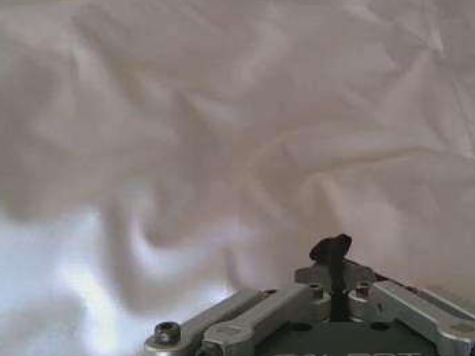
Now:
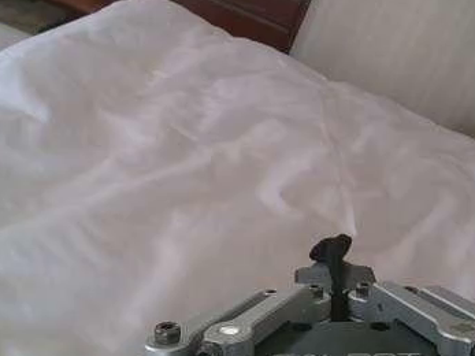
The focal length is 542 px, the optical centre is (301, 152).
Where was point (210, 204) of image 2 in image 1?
[299, 5]
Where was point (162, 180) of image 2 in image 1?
out of view
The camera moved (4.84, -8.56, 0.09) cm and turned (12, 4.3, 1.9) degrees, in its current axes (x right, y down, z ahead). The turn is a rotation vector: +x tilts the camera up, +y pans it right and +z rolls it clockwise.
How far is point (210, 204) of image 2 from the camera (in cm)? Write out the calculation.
In image 1: (299, 5)
Lens distortion: small
Corrected for the turn = (299, 5) rotated by (-12, -4.3, -1.9) degrees = (256, 122)
Disparity in y = 122 - 204 = -82 px
Pixels from centre = 122 - 152 = -30 px
Depth = (focal length × move down - pixels from centre × move ahead) / disparity = (542 × (-8.56) - (-30) × 0.09) / (-82) = (-4639.52 - (-2.7)) / (-82) = -4636.82 / (-82) = 56.5 cm
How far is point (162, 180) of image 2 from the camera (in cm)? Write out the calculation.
In image 1: out of view, so can't triangulate
Estimated depth ≈ 57.1 cm
